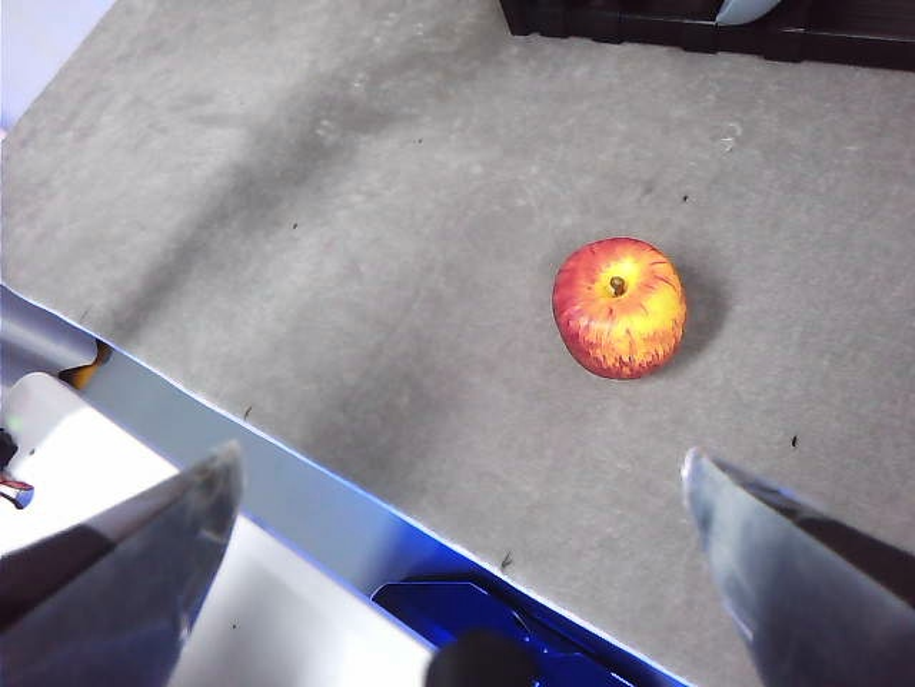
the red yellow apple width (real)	0.066 metres
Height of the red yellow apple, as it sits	0.064 metres
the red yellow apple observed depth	0.325 metres
